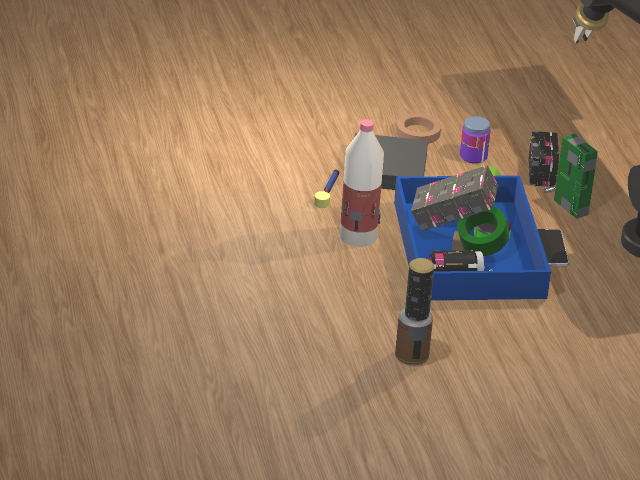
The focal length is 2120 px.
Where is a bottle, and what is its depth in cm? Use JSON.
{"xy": [362, 188], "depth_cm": 484.8}
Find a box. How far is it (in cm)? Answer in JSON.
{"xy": [454, 198], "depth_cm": 485.5}
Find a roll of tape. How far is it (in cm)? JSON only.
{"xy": [488, 241], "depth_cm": 483.8}
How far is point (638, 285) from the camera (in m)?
4.870
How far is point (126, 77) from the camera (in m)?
5.526
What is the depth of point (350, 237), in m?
4.931
